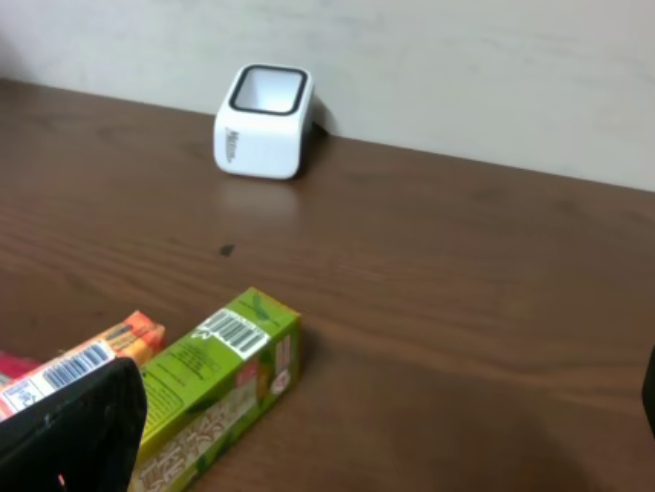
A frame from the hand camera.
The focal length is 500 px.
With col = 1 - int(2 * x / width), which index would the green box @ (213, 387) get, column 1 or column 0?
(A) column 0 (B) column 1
(B) column 1
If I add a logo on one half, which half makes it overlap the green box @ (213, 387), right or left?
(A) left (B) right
(A) left
